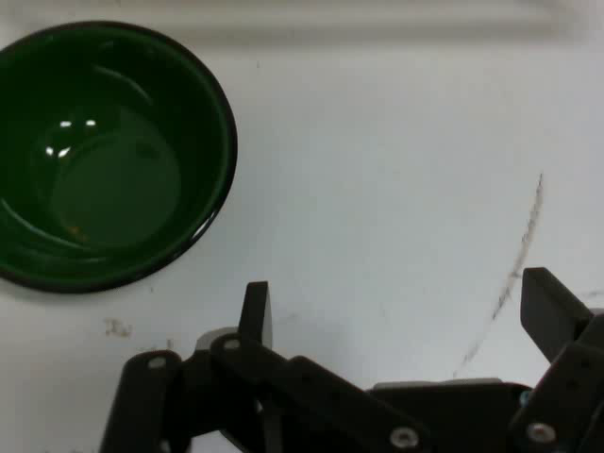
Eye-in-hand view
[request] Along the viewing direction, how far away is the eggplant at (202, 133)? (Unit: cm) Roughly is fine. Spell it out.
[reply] no eggplant in view
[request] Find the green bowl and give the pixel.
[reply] (104, 156)
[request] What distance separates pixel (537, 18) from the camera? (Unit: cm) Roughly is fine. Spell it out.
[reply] thirty-nine centimetres
